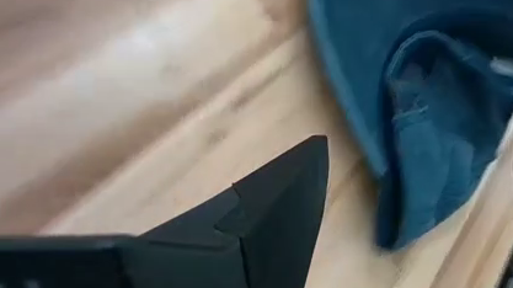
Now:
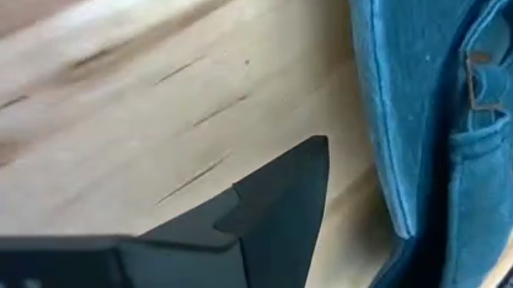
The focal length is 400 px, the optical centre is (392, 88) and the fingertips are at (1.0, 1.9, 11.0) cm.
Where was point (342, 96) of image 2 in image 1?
[333, 117]
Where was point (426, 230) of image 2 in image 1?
[391, 170]
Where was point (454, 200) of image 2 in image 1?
[400, 151]
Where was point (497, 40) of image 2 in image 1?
[414, 75]
